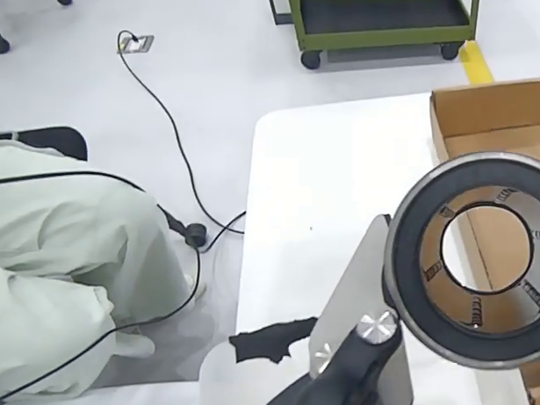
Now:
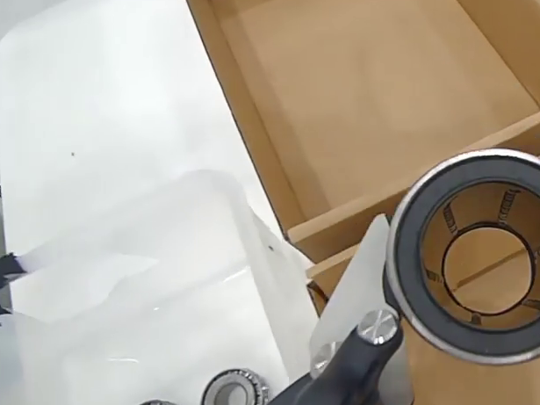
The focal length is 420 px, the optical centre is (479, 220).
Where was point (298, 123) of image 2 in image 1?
[494, 257]
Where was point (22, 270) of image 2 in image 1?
hidden
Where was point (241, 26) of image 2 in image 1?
hidden
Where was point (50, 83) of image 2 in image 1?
[297, 166]
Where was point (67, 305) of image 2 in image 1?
hidden
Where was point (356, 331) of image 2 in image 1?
on the gripper
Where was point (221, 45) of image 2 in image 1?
hidden
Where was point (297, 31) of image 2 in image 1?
hidden
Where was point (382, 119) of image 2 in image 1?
out of view
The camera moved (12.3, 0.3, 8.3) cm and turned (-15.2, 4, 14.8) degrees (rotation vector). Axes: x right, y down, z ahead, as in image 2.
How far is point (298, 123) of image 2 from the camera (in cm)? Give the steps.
In image 1: (494, 257)
Lens distortion: small
With the camera's turn undone = (494, 257) rotated by (15.2, -4, -14.8) degrees = (459, 145)
Disparity in x = 459 - 298 = 161 px
Pixels from centre = 459 - 479 = -20 px
Depth = (focal length × move right - pixels from centre × move ahead) / disparity = (420 × 12.3 - (-20) × 8.3) / 161 = (5166 - (-166)) / 161 = 5332 / 161 = 33.1 cm
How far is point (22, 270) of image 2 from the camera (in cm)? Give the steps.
In image 1: hidden, so can't triangulate
Depth by eye ≈ 19.7 cm
